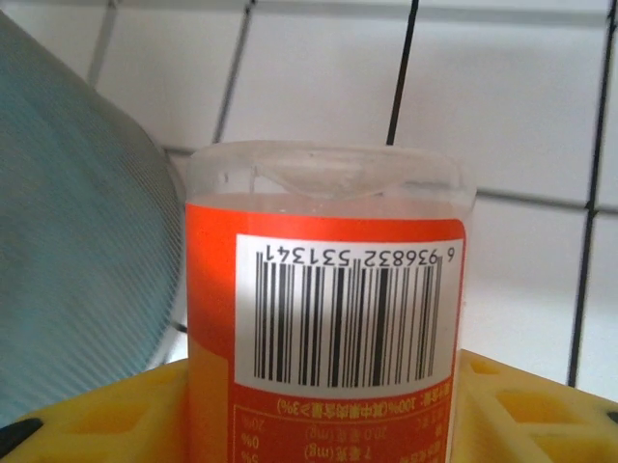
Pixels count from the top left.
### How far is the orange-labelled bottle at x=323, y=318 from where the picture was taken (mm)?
58 millimetres

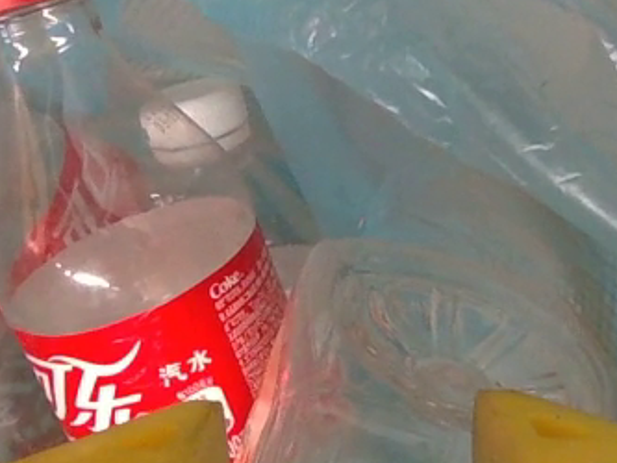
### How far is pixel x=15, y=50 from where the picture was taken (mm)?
147 millimetres

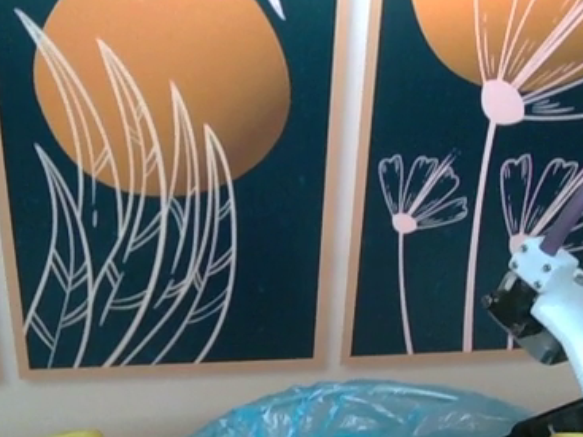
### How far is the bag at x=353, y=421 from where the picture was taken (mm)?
366 millimetres

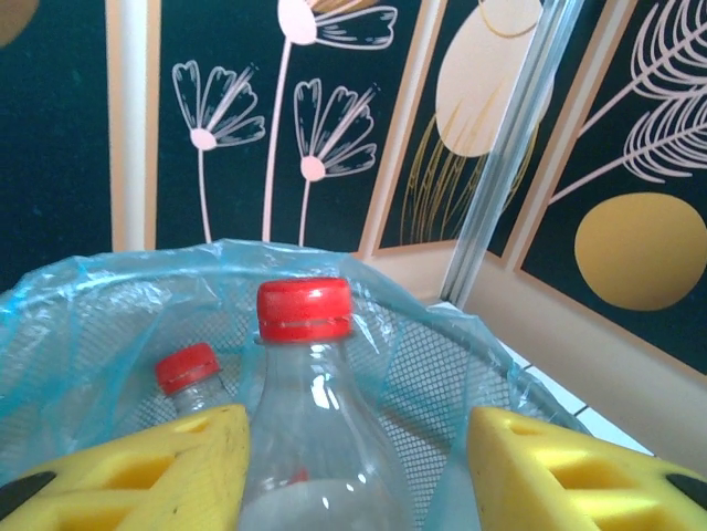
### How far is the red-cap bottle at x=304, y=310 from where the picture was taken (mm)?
122 millimetres

